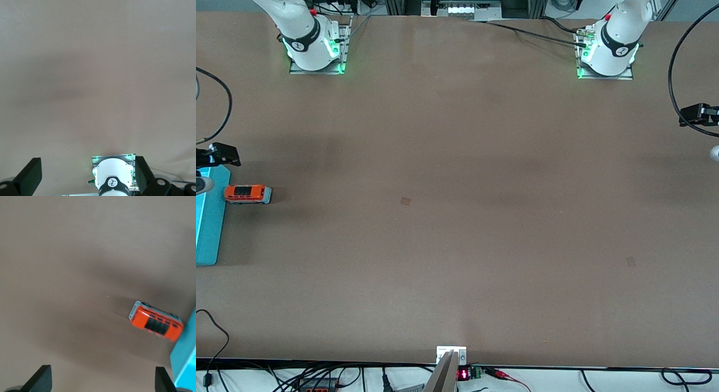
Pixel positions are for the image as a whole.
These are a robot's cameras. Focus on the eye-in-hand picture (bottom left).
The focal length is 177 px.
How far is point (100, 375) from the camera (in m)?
0.500
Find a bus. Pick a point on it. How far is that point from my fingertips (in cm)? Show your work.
Where the fingertips would meet: pixel (105, 370), depth ≈ 16.4 cm
Bus: pixel (156, 324), depth ≈ 38.1 cm
Ahead = object depth - fingertip depth = 38.1 - 16.4 = 21.7 cm
Right of the fingertips ≈ 9.7 cm
Down from the fingertips ≈ -1.9 cm
Distance = √(ahead² + right² + down²) = √(21.7² + 9.7² + (-1.9)²) = 23.8 cm
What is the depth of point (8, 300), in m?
0.446
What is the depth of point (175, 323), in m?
0.383
